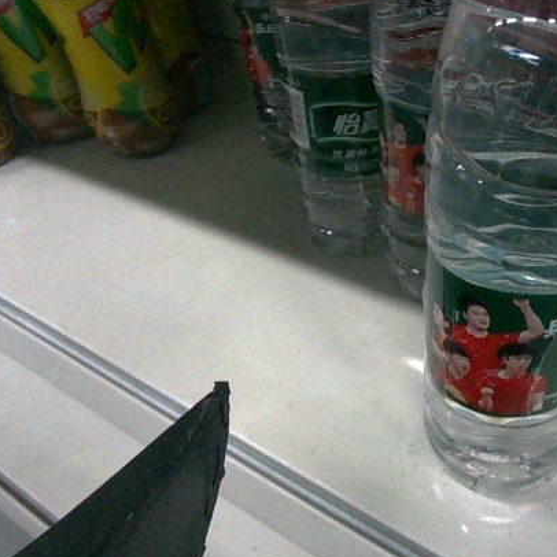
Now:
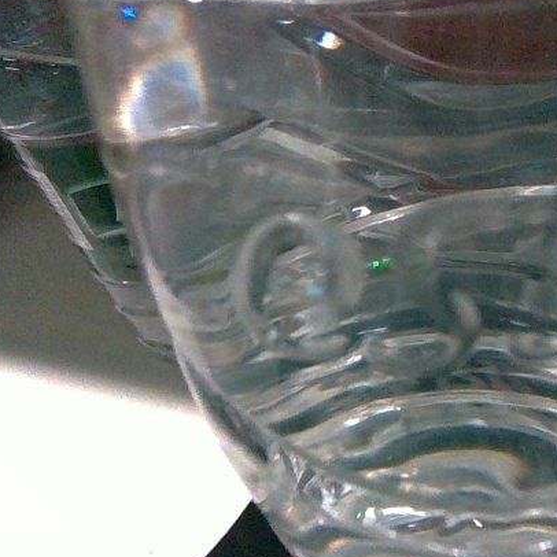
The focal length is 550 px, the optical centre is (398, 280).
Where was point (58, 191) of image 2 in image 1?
[305, 105]
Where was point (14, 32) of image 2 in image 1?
[316, 5]
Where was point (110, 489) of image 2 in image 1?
[274, 316]
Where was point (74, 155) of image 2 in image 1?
[319, 84]
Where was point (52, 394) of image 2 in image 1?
[238, 255]
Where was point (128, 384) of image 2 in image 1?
[290, 258]
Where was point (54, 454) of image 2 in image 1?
[238, 290]
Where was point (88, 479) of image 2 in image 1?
[260, 307]
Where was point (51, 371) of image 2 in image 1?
[238, 241]
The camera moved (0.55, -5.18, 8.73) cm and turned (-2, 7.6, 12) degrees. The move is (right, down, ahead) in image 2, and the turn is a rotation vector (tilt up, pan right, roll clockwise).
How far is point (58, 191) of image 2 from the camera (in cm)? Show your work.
Match in image 1: (305, 105)
Lens distortion: small
With the camera's turn undone = (305, 105) rotated by (2, -7.6, -12) degrees = (188, 109)
Disparity in x = 188 - 58 = 130 px
Pixels from centre = 188 - 398 = -210 px
Depth = (focal length · move right - pixels from centre · move ahead) / disparity = (550 · 0.55 - (-210) · 8.73) / 130 = (302.5 - (-1833.3)) / 130 = 2135.8 / 130 = 16.4 cm
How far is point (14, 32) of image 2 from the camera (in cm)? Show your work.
Match in image 1: (316, 5)
Lens distortion: small
With the camera's turn undone = (316, 5) rotated by (2, -7.6, -12) degrees = (176, 2)
Disparity in x = 176 - 14 = 162 px
Pixels from centre = 176 - 398 = -222 px
Depth = (focal length · move right - pixels from centre · move ahead) / disparity = (550 · 0.55 - (-222) · 8.73) / 162 = (302.5 - (-1938.06)) / 162 = 2240.56 / 162 = 13.8 cm
